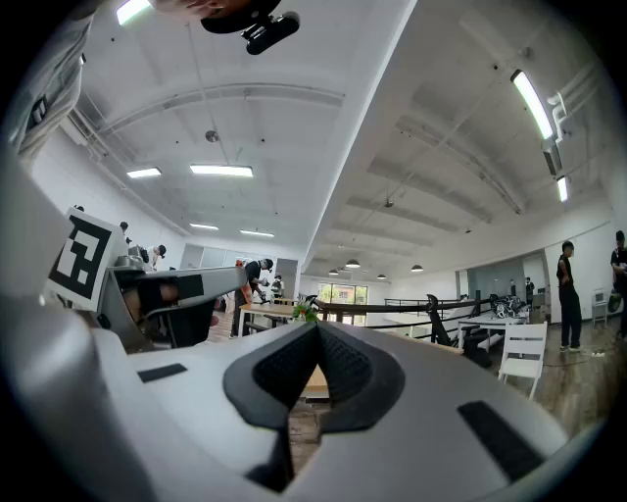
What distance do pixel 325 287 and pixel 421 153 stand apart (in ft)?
22.056

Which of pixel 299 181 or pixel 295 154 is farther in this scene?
pixel 299 181

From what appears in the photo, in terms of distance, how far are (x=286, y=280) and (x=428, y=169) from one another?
5952 mm

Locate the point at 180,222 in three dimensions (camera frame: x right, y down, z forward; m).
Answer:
(-5.789, -1.207, 5.064)

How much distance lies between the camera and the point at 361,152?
3.358 ft

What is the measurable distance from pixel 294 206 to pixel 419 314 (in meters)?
7.702

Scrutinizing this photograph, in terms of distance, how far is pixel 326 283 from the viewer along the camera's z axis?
298.61 inches

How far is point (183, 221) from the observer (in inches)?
204.81

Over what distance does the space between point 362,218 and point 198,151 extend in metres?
5.162

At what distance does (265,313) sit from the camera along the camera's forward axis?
6.665ft

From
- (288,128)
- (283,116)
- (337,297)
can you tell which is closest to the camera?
(283,116)

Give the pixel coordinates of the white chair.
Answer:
(521, 348)

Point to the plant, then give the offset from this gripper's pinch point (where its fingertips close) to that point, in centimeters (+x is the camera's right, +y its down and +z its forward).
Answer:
(305,311), offset (-6.3, 39.3, 92.5)

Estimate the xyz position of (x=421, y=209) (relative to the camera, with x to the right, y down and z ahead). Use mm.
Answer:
(3340, -1273, 3969)

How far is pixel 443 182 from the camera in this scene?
2.721m

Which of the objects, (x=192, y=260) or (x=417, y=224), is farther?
(x=192, y=260)

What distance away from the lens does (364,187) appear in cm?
354.8

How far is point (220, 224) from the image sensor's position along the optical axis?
19.877 ft

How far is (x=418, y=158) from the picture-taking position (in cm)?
233.1
